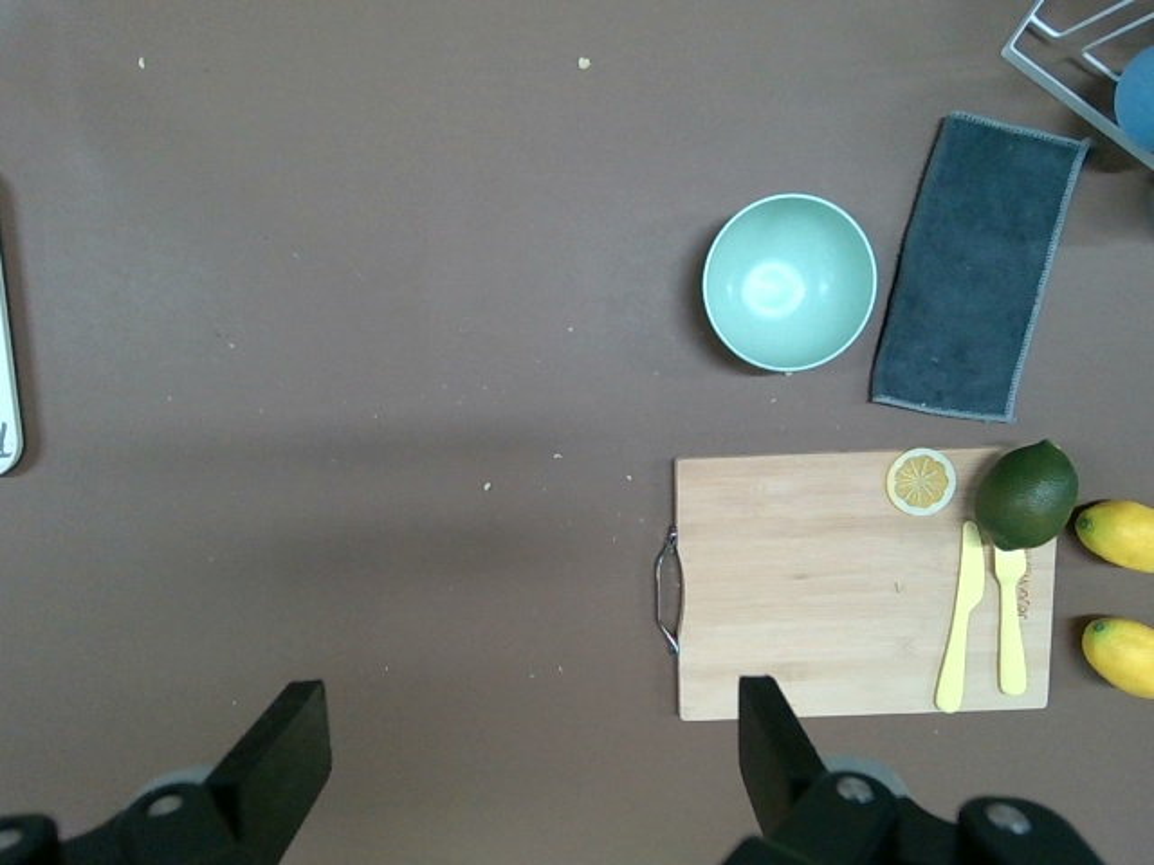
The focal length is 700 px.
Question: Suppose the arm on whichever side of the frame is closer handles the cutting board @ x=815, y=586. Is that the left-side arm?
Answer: no

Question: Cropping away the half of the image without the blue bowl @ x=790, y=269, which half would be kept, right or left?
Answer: right

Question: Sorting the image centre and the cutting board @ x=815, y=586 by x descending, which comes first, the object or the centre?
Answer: the object

